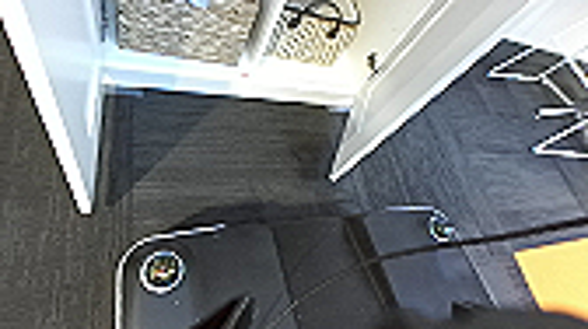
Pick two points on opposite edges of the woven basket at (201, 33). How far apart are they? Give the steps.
True size ≈ 30.1 cm
Opposite edges: (120, 33), (246, 33)
Size in pixels = 246 − 120 = 126 px
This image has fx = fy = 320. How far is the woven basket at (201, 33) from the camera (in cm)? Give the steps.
Depth = focal length × true size / size in pixels = 320 × 30.1 / 126 = 76.4 cm
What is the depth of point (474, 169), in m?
1.300
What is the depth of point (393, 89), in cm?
78.2
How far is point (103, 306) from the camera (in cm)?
61.6
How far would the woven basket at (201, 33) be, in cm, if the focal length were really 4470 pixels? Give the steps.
Depth = focal length × true size / size in pixels = 4470 × 30.1 / 126 = 1067.8 cm
